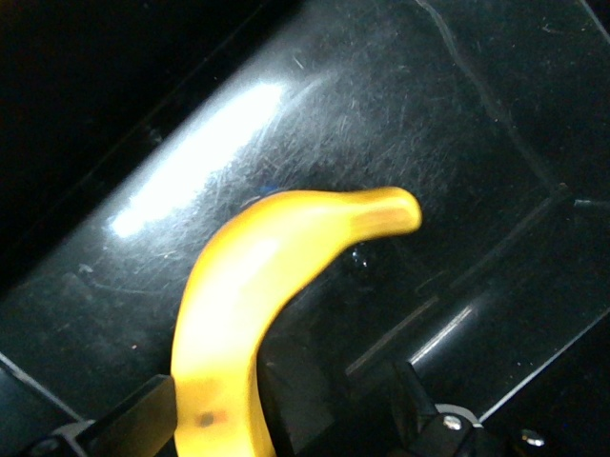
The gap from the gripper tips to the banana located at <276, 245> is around 0.061 meters.
